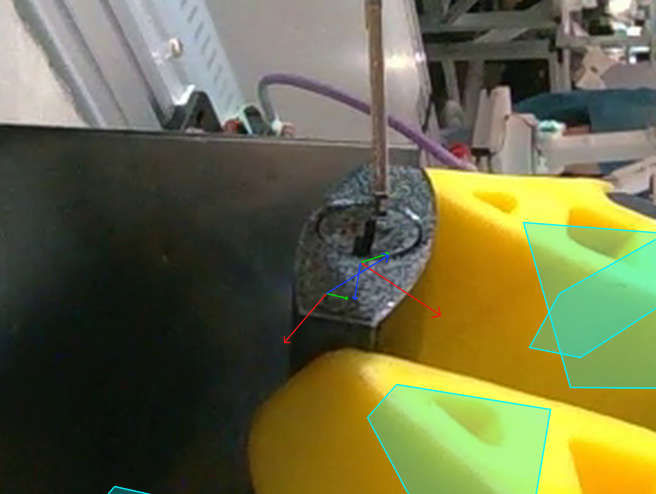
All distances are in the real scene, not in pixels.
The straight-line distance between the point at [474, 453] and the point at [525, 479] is 5 millimeters.
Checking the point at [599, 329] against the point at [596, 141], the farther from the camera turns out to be the point at [596, 141].
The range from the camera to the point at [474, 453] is 70 millimeters.
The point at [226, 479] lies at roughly 102 millimeters from the camera.
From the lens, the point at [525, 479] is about 70 millimeters away.
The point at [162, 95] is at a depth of 476 millimeters.
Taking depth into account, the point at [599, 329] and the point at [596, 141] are 1375 millimeters apart.
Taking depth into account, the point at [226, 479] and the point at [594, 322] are 47 millimeters apart.
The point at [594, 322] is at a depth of 105 millimeters.
